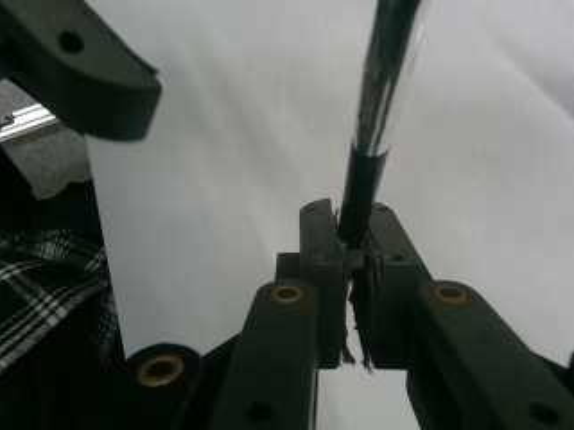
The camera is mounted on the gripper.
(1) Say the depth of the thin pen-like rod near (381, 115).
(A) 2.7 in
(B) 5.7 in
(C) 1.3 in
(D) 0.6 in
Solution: (A)
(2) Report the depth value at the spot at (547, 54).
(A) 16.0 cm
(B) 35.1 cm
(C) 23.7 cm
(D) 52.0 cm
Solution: (C)
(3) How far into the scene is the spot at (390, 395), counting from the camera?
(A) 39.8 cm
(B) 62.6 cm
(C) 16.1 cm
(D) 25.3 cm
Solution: (C)
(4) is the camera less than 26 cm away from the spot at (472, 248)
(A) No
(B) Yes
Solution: (B)
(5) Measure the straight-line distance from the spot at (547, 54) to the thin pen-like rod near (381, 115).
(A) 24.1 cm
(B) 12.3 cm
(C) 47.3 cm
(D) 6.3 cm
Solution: (A)
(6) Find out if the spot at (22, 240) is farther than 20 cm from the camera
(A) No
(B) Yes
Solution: (B)
